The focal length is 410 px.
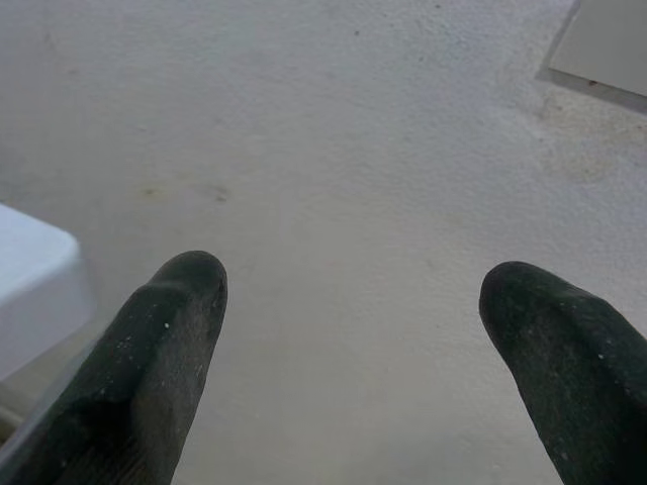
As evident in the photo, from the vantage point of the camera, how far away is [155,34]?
0.296m

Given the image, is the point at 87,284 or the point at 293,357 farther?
the point at 293,357

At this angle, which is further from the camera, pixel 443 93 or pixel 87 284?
pixel 443 93

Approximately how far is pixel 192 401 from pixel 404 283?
251 millimetres

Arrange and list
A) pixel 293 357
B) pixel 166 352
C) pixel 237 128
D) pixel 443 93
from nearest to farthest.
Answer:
1. pixel 166 352
2. pixel 443 93
3. pixel 237 128
4. pixel 293 357

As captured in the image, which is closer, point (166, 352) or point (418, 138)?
point (166, 352)

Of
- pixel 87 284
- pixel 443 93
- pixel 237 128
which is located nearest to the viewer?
pixel 87 284

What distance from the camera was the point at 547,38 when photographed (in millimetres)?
215

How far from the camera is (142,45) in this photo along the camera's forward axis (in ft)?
0.996

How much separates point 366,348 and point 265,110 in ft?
0.702

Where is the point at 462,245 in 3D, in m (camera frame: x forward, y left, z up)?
(0.285, -0.092, 0.000)

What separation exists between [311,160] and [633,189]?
19.9cm

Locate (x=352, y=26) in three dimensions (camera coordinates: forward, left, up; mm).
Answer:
(247, -13, 133)

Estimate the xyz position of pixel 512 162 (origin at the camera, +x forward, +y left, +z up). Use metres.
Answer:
(0.250, -0.111, 0.051)

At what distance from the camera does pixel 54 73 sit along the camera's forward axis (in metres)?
0.346

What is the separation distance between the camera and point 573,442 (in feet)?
0.230

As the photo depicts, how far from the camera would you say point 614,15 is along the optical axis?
20.1 centimetres

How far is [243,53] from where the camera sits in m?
0.279

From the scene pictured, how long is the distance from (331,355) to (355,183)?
0.171 m

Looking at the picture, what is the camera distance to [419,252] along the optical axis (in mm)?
300

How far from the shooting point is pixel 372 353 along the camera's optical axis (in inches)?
14.22

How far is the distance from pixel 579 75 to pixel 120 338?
25.0 centimetres

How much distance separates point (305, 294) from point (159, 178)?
0.540ft
